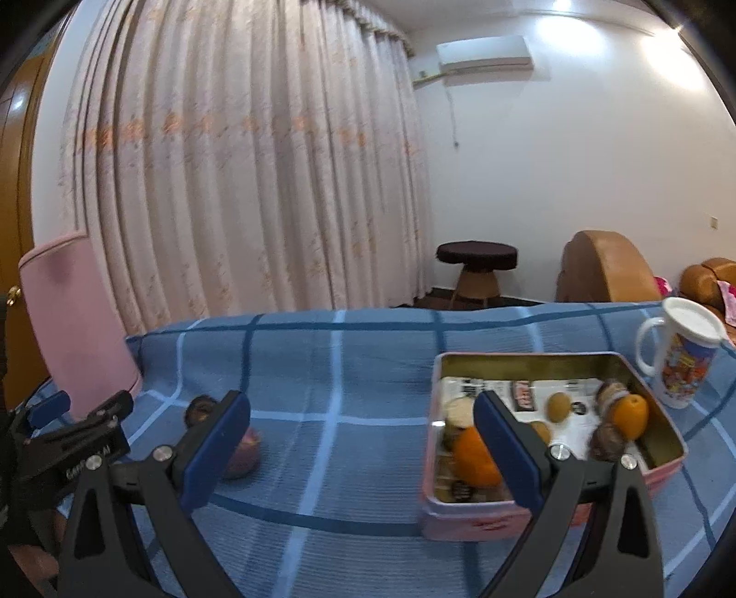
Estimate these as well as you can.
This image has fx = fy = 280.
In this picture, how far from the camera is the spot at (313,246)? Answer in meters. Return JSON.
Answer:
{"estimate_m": 1.302}
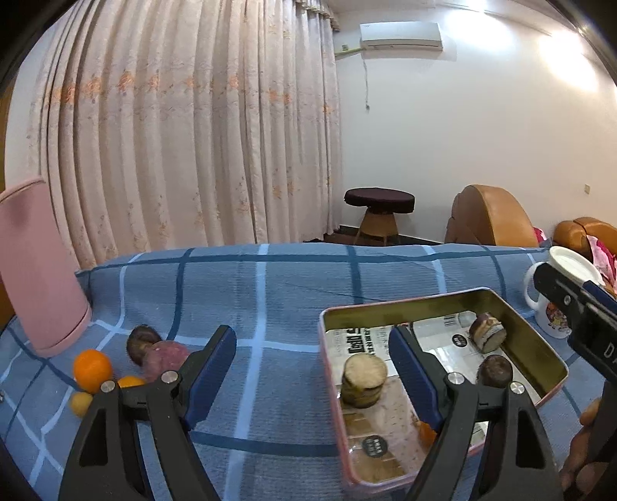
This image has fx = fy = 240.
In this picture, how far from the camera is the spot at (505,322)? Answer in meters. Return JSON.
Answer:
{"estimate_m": 0.183}
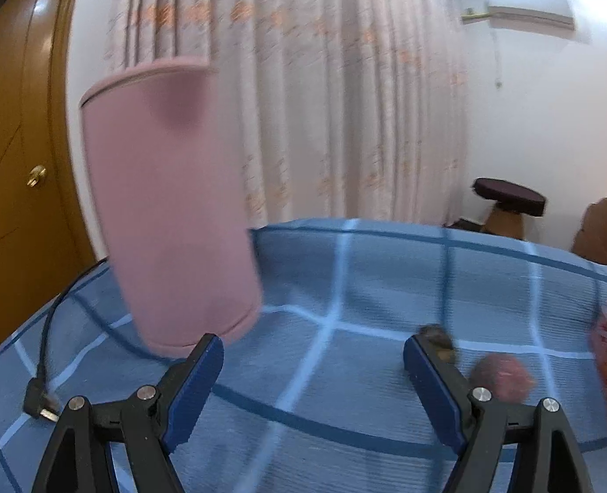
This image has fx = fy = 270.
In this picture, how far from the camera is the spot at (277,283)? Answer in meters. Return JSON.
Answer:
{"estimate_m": 0.288}
